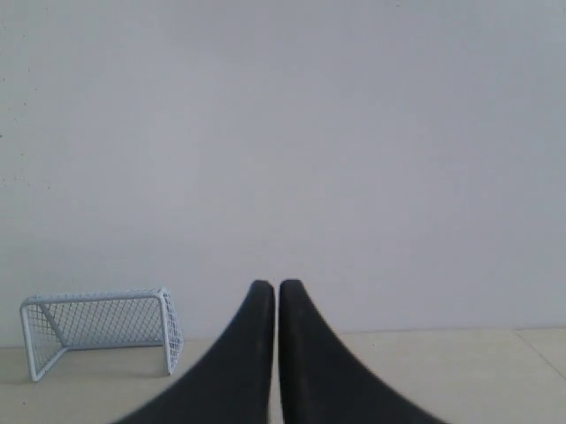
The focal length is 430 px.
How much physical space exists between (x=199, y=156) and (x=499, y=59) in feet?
1.47

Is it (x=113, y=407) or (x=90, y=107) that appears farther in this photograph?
(x=90, y=107)

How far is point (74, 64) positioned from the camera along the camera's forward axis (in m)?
0.62

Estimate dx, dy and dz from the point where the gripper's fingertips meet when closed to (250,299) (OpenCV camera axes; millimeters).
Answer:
(-7, -7, -19)

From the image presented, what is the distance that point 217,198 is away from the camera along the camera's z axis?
661mm

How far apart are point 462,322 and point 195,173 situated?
0.48 metres

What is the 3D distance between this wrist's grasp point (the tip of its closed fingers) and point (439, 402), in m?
0.52

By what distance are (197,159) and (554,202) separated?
21.17 inches

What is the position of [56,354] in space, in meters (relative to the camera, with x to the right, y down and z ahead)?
(-0.349, 0.250, 0.681)

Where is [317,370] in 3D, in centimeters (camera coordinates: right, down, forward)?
(0.6, 3.0, 7.4)

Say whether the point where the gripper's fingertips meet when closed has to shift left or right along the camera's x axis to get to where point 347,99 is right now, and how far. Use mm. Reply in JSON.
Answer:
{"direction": "right", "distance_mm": 95}

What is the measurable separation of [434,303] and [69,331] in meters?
0.58

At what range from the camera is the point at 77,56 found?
2.026 ft

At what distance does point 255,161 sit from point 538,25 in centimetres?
43.6

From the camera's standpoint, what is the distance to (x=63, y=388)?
606 millimetres

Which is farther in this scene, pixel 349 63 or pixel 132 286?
pixel 132 286

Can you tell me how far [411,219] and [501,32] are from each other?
289 mm

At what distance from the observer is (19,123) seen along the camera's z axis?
638 millimetres

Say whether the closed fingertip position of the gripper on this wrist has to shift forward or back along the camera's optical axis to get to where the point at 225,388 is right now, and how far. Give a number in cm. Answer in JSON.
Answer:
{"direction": "back", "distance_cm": 5.3}

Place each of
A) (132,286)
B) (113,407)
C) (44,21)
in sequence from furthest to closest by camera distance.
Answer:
1. (132,286)
2. (44,21)
3. (113,407)

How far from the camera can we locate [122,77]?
623mm

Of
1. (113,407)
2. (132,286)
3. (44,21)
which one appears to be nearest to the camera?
(113,407)

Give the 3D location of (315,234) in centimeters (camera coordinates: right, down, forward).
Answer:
(5.2, 6.4, 67.3)

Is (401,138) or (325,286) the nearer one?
(401,138)

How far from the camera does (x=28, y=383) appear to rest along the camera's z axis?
0.62 meters

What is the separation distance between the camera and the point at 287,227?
2.200 ft

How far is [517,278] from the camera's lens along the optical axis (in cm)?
68.7
